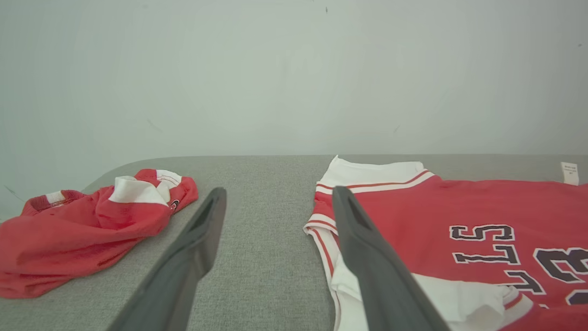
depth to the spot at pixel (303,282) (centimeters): 22.4
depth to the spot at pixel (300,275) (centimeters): 23.0
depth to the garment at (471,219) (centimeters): 29.8
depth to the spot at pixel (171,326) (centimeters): 5.9
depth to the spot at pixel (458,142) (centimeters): 66.8
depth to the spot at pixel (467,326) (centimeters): 17.5
